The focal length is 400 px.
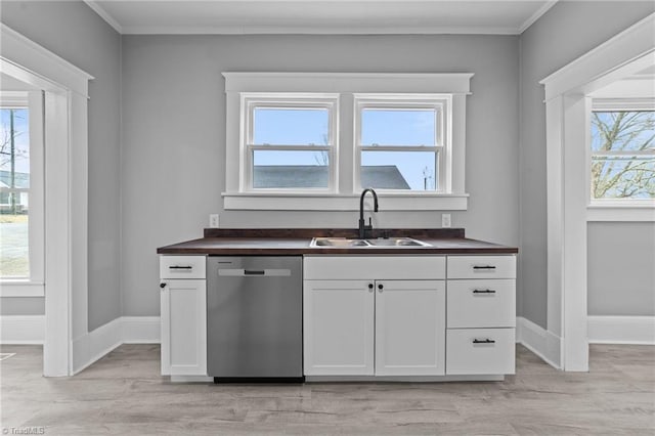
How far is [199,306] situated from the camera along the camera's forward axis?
2.50 m

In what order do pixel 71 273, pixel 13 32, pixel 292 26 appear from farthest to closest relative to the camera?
pixel 292 26, pixel 71 273, pixel 13 32

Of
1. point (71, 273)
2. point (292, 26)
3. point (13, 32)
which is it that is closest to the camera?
point (13, 32)

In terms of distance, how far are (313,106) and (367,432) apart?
2467mm

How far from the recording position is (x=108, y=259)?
3.20 m

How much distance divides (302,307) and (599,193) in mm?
2845

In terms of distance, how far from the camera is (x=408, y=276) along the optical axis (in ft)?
8.24

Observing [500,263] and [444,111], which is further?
[444,111]

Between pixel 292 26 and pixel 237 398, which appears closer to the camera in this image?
pixel 237 398

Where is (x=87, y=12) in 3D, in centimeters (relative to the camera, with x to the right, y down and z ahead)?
(-173, -148, 292)

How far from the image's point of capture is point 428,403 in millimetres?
2324

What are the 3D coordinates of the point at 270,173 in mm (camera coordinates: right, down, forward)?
(-481, -377, 3424)

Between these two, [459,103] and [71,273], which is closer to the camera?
[71,273]

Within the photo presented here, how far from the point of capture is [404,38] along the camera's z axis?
3.33 metres

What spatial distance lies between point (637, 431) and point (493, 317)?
846mm

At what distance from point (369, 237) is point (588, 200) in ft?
6.42

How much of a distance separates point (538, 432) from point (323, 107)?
8.76 ft

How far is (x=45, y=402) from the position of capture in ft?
7.64

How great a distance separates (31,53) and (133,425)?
214 cm

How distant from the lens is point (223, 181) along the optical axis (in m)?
3.37

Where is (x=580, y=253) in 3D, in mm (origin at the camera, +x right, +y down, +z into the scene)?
(1771, 247, 2826)

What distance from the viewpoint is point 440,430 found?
204 centimetres

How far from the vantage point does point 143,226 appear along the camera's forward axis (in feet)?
11.0
